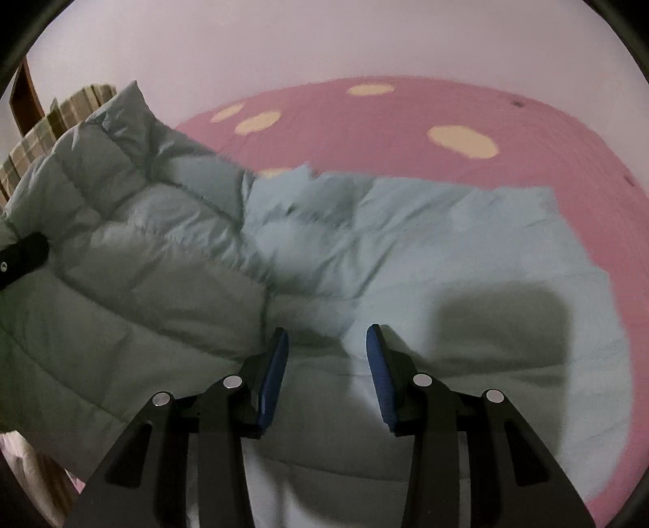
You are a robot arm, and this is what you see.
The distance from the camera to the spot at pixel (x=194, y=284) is 11.7 centimetres.
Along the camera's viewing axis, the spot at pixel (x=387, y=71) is 51.2 centimetres out.
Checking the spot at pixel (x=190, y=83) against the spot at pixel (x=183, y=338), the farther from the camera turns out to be the spot at pixel (x=190, y=83).
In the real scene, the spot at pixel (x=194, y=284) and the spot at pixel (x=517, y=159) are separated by 40.1 centimetres, point to point.
